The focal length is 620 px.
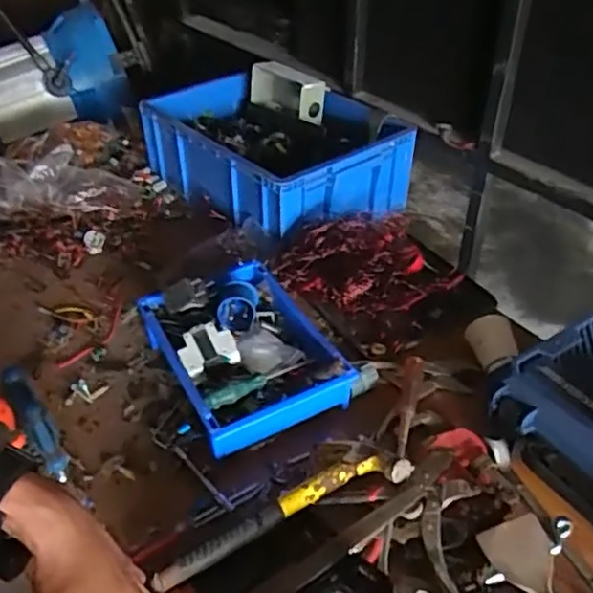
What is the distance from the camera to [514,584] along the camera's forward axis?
0.679 m

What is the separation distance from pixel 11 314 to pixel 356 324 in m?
0.588

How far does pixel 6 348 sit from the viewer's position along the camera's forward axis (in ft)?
3.406

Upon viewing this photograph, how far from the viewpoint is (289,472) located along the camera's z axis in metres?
0.814

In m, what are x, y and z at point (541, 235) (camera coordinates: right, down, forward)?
(0.535, -0.133, 1.362)

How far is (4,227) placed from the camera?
4.101 ft

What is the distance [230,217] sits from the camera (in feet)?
3.955

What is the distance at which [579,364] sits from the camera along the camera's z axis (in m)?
0.830

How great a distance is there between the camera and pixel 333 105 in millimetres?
1329

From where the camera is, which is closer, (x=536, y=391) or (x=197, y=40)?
(x=536, y=391)

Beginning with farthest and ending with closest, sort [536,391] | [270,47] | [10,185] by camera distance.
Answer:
[270,47]
[10,185]
[536,391]

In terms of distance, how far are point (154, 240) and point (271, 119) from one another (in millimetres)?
362

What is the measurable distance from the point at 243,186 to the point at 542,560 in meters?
0.763

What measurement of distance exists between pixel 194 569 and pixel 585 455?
468 millimetres

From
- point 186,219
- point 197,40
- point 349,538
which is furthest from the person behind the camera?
point 197,40

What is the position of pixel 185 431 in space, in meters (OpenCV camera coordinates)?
(-0.155, 0.188, 0.868)

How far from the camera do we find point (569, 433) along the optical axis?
75.3 cm

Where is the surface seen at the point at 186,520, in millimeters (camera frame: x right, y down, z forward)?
(-136, 275, 766)

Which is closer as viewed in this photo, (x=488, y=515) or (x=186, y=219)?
(x=488, y=515)

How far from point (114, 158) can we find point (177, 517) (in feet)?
3.171

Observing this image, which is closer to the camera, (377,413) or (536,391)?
(536,391)

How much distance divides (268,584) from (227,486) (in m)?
0.155

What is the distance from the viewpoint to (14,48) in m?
1.704
